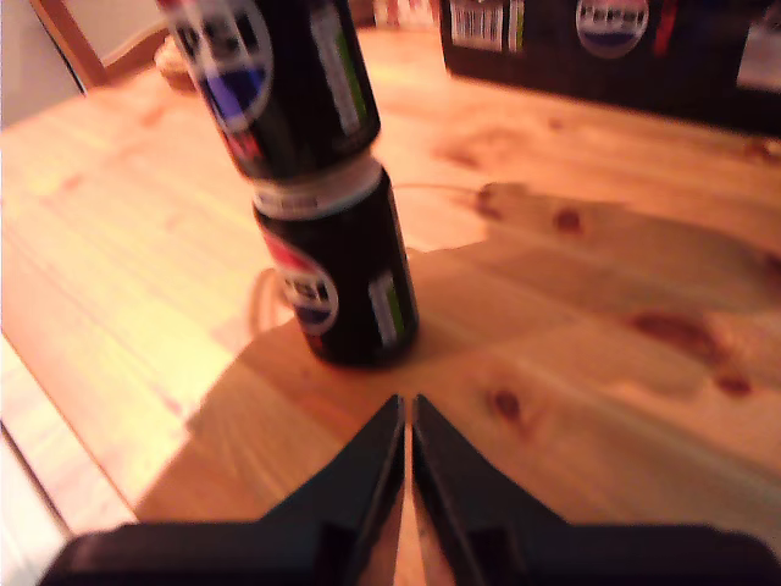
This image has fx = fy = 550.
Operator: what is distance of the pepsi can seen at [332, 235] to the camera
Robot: About 23.8 centimeters.
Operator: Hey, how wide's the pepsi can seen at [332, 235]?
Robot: About 6.1 centimeters.
